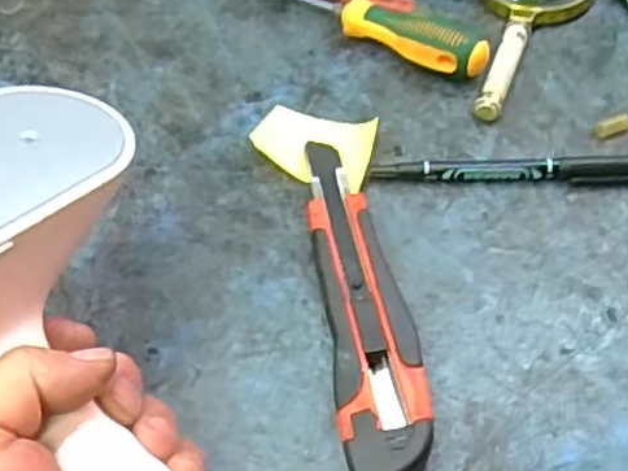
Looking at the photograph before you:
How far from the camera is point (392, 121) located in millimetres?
446

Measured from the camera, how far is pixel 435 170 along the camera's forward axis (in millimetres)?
416

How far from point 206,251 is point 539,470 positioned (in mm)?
182

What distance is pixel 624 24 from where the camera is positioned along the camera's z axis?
18.94 inches

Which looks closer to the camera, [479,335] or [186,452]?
[186,452]

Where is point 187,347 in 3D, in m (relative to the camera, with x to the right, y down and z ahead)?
(-0.058, 0.051, 0.377)

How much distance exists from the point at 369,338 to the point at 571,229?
4.77 inches

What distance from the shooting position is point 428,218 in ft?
1.34

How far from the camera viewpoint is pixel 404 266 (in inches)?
15.39

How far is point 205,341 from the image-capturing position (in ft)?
1.24

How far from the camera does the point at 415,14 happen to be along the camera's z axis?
46.3cm

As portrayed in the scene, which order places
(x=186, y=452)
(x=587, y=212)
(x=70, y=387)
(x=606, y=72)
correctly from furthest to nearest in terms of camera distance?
(x=606, y=72)
(x=587, y=212)
(x=186, y=452)
(x=70, y=387)

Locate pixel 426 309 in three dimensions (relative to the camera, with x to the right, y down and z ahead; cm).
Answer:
(5.1, 3.4, 37.8)

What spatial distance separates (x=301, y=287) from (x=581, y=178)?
0.15 meters

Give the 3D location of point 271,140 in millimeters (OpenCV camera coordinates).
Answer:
(-22, -49, 429)

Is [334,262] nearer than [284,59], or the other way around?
[334,262]

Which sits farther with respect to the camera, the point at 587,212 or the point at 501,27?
the point at 501,27

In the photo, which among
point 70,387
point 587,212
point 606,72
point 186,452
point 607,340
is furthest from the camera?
point 606,72

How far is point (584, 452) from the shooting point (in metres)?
0.34

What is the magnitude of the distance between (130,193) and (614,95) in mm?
263

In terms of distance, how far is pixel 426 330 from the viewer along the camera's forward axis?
0.37 m

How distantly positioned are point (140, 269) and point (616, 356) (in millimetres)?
223

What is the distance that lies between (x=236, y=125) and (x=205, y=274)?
9.8 centimetres
